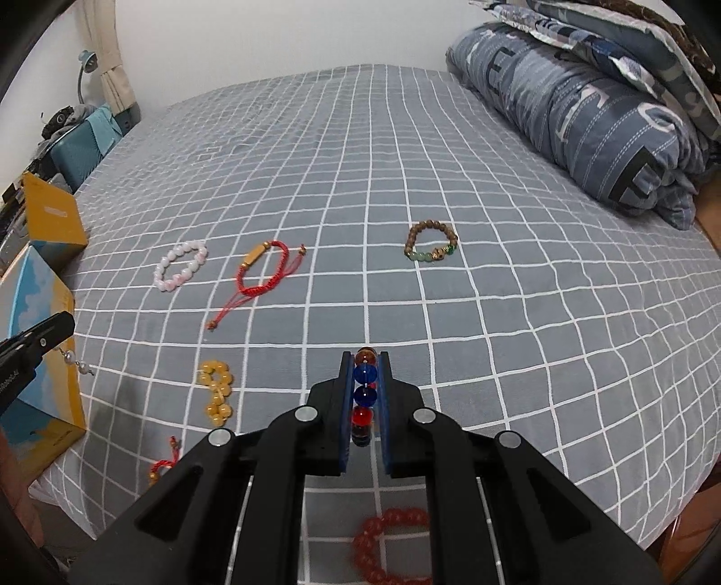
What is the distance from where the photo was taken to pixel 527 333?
0.210m

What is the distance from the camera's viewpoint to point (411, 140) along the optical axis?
47.7cm

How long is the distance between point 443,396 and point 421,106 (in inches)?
28.68

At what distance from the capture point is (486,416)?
6.79 inches

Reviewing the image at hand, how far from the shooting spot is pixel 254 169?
41.7cm

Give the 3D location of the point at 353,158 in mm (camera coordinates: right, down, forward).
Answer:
(-24, -226, 425)

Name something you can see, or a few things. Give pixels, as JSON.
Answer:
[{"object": "blue-and-yellow box", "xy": [43, 386]}, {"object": "multicoloured bead bracelet", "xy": [364, 391]}]

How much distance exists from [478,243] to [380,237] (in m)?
0.106

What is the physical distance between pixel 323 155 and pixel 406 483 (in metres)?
0.480

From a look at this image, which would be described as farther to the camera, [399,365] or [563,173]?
[563,173]

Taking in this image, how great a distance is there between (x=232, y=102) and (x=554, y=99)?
3.109 feet

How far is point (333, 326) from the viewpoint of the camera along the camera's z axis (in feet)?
0.723

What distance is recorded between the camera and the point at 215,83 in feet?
2.530

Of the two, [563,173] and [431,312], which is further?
[563,173]

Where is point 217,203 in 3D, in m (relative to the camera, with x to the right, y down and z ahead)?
(-0.225, -0.134, 0.354)

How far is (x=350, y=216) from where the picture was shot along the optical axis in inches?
12.20

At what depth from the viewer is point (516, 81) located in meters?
0.428

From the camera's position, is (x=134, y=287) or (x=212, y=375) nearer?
(x=212, y=375)
